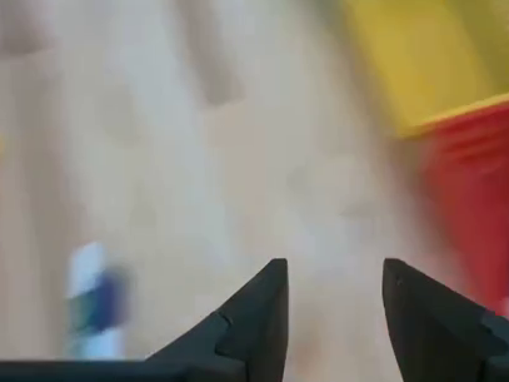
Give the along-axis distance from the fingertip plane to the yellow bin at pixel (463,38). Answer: 24.4 centimeters
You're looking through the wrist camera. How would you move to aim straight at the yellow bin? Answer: right 11.9 centimeters; up 6.5 centimeters
